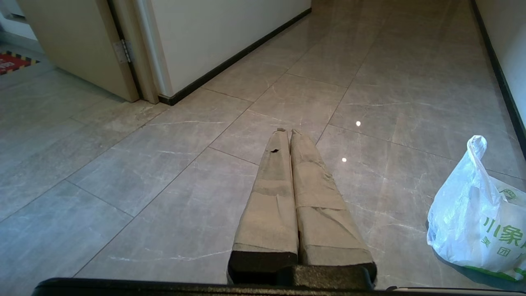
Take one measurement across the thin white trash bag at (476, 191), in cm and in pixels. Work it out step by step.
Real size ≈ 36.4 cm
Edge pixels: (476, 135), (476, 269)
Apparent size = 269 - 135 = 134 px
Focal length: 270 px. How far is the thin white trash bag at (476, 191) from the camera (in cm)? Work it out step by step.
Distance = focal length × real size / apparent size = 270 × 36.4 / 134 = 73.3 cm
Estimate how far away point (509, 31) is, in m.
1.83
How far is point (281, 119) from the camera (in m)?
1.33
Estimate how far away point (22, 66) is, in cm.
180.5
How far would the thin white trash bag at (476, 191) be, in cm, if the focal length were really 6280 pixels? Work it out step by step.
Distance = focal length × real size / apparent size = 6280 × 36.4 / 134 = 1705.9 cm
